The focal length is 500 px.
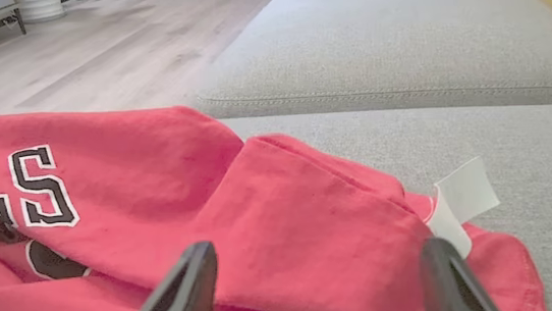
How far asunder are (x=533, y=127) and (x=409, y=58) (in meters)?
0.271

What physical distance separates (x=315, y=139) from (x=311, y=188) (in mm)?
182

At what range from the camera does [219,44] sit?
88.71 inches

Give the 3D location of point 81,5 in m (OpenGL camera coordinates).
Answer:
(-1.319, 1.011, -3.648)

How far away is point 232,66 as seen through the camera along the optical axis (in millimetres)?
686

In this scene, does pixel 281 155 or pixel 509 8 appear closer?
pixel 281 155

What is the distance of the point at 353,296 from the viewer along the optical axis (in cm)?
17.5

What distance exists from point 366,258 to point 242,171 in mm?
62

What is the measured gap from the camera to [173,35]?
8.184 ft

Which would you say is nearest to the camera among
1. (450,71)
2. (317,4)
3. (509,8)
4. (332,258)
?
(332,258)

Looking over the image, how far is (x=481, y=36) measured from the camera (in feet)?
2.108

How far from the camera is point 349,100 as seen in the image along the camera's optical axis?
1.948 feet

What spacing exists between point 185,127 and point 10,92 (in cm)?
199.2

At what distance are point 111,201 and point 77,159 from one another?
0.117 ft

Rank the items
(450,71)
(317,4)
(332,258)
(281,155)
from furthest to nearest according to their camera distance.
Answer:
(317,4)
(450,71)
(281,155)
(332,258)

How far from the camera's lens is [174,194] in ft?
0.790

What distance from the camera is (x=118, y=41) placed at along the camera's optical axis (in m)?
2.545

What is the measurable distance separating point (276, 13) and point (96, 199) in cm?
73.5

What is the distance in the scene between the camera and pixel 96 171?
10.12 inches

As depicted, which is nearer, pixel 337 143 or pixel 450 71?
pixel 337 143

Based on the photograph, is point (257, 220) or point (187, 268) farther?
point (257, 220)

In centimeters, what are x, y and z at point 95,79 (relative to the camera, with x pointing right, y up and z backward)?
(-68.5, 28.5, -200.4)

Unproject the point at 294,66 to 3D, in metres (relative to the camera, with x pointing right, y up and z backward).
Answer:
(0.024, 0.110, -0.645)
